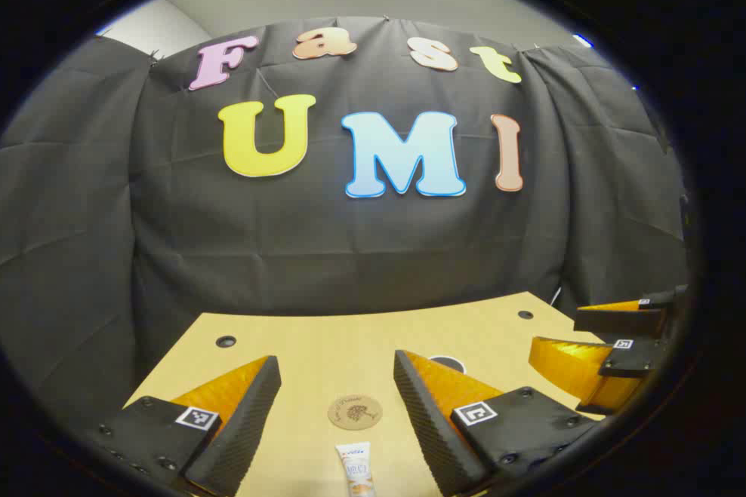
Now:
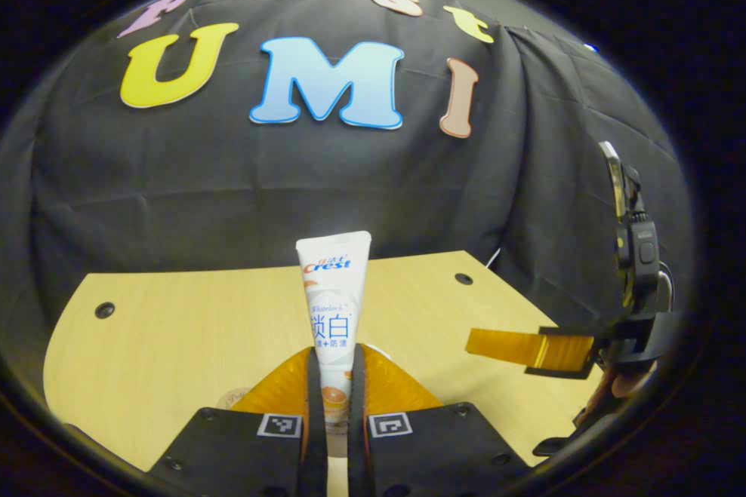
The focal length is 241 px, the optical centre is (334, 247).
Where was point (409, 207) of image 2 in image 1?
[480, 259]
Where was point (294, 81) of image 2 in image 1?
[376, 157]
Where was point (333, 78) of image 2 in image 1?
[406, 153]
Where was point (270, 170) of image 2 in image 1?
[367, 236]
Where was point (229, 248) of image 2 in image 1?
[334, 299]
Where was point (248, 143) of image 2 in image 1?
[347, 215]
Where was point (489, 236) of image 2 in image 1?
[550, 275]
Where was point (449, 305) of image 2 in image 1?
[515, 336]
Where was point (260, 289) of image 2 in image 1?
[363, 331]
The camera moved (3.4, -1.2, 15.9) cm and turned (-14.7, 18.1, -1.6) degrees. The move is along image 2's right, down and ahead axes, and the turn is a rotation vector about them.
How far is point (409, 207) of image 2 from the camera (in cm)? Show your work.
In image 1: (480, 259)
Lens distortion: too large to triangulate
Estimated depth ≈ 71.7 cm
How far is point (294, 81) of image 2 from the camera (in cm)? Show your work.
In image 1: (376, 157)
Lens distortion: too large to triangulate
Estimated depth ≈ 49.0 cm
